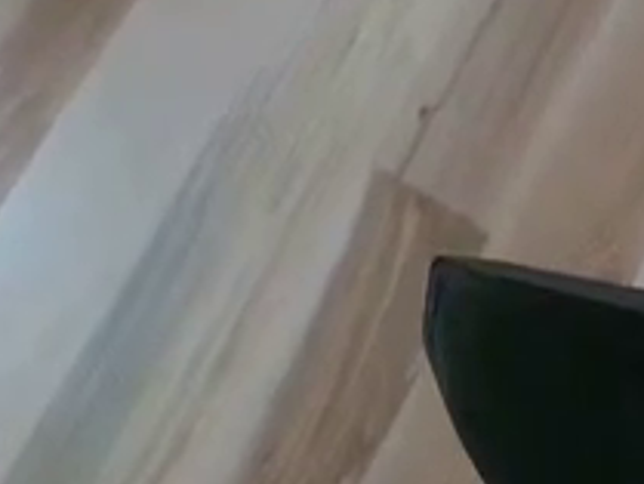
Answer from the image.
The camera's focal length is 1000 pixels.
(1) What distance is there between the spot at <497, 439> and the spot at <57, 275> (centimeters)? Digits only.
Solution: 21.4
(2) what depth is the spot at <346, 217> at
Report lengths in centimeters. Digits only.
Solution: 31.8
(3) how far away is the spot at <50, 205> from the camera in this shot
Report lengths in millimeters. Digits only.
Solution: 295
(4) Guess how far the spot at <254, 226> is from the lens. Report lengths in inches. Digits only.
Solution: 12.2
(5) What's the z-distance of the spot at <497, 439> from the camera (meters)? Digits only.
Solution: 0.101
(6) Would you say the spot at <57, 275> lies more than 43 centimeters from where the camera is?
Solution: No.
